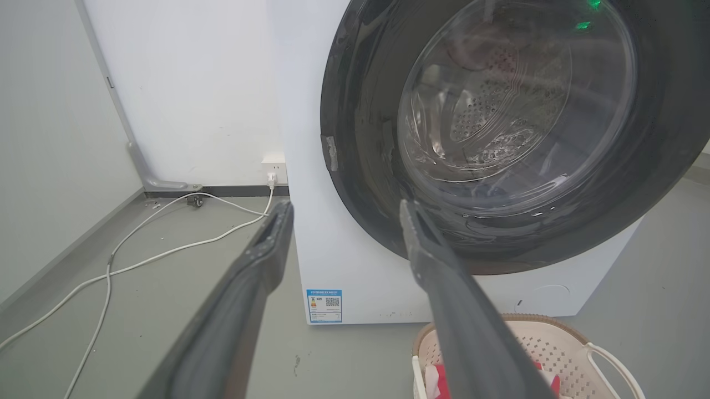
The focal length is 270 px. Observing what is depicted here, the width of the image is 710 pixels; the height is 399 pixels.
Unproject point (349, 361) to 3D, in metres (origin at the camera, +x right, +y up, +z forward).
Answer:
(-0.014, -0.355, 0.562)

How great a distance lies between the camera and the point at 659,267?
0.72m

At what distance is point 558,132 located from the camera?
413mm

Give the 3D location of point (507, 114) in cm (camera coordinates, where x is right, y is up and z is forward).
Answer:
(22.8, 11.7, 41.0)

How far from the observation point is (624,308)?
2.060 ft

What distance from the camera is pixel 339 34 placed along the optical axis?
0.921 feet

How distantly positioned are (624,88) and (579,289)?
439mm

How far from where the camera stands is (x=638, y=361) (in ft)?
1.71

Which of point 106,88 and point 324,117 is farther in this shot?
point 106,88

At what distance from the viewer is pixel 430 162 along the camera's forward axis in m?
0.43

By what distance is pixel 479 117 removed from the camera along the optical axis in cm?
41.1

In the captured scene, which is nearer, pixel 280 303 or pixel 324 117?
pixel 324 117

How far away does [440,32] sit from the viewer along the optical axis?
307mm

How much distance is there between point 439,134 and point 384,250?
0.717 feet

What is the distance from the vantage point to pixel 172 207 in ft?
3.60

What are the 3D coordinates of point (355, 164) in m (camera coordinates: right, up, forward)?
(-0.001, 0.035, 0.358)

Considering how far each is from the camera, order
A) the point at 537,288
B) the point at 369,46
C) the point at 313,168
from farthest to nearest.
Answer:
the point at 537,288, the point at 313,168, the point at 369,46

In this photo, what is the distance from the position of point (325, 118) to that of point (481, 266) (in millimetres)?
340

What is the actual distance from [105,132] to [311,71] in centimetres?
97.7

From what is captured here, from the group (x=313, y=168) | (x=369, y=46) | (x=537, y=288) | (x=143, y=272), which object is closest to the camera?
(x=369, y=46)

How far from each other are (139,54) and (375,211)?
985mm

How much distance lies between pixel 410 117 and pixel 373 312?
42.4 centimetres

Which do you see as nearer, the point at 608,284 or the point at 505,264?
the point at 505,264
